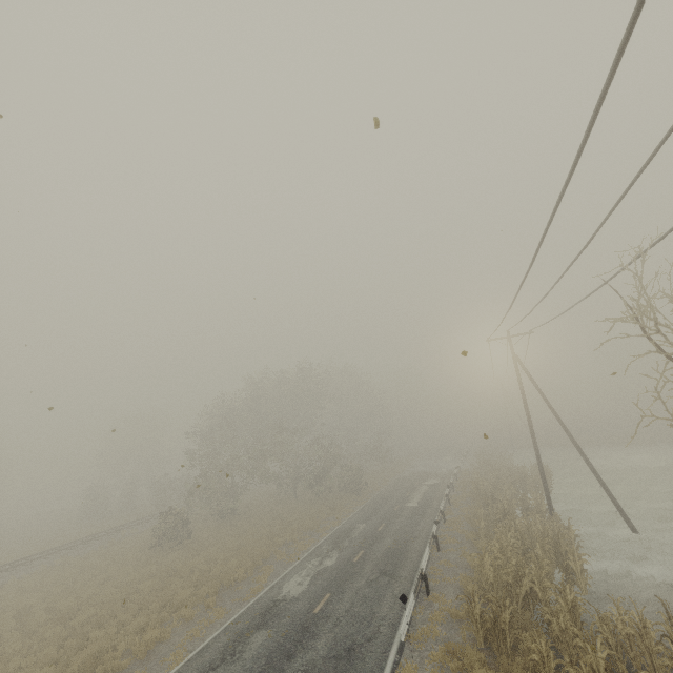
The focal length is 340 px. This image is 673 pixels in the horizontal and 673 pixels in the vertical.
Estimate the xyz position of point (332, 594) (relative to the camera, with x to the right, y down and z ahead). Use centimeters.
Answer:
(-16, 1156, 1506)

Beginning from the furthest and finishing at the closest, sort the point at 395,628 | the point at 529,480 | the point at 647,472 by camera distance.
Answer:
the point at 647,472 > the point at 529,480 > the point at 395,628

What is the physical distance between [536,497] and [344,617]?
17438 mm

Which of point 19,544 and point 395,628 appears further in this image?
point 19,544

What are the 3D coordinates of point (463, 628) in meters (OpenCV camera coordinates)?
(4.51, 10.39, 11.98)

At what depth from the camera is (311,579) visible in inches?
664

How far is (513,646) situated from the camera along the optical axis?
1097cm

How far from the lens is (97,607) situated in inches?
674

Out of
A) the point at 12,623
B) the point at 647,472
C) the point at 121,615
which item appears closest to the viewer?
the point at 121,615

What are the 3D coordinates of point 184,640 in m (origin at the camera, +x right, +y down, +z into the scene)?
(-6.10, 12.22, 13.51)

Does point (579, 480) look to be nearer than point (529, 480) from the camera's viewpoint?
No

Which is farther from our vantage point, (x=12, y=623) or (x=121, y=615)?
(x=12, y=623)

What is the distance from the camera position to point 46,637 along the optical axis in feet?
48.9

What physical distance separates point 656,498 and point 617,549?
37.5 feet

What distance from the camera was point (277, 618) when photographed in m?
13.7

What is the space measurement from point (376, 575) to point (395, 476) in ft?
98.5

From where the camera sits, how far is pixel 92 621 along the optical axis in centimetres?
1524

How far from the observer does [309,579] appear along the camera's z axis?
16.9 meters

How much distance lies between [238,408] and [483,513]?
23821mm
